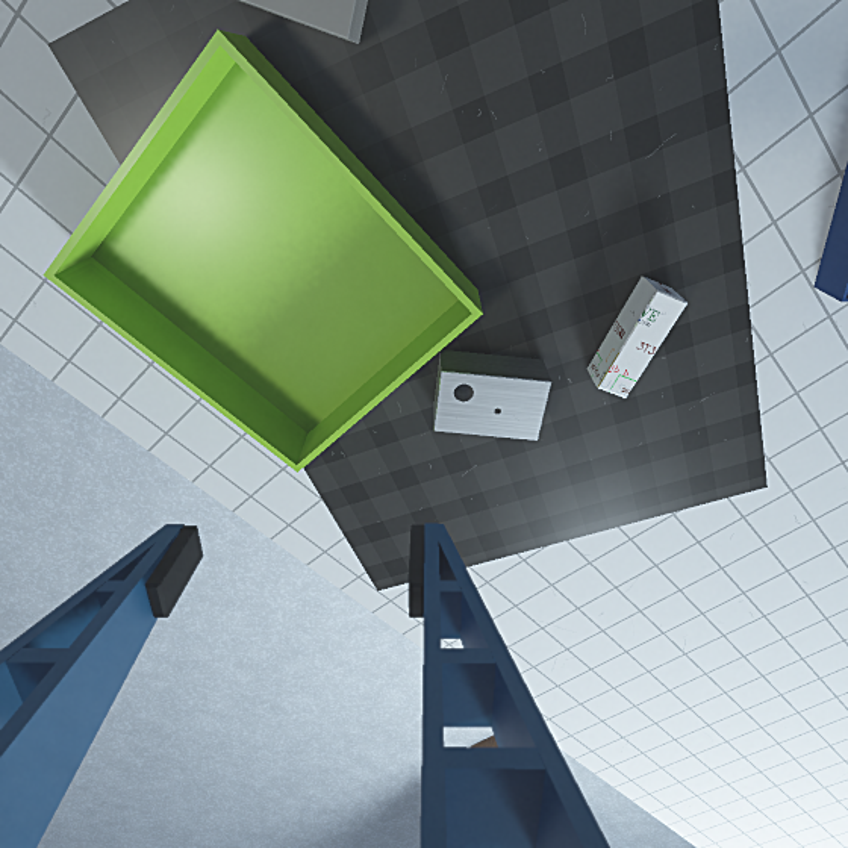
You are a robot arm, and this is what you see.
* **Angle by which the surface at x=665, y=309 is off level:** 0 degrees
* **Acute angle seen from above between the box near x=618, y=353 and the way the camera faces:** 20 degrees
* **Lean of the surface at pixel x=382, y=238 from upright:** 90 degrees
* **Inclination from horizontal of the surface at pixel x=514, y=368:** 90 degrees
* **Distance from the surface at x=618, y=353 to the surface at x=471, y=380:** 8.6 cm
